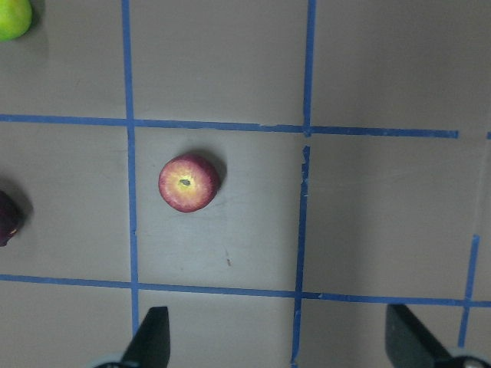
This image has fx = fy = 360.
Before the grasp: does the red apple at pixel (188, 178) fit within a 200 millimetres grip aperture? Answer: yes
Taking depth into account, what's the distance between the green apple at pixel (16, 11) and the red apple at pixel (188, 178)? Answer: 284 millimetres
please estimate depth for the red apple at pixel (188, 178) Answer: 431 millimetres
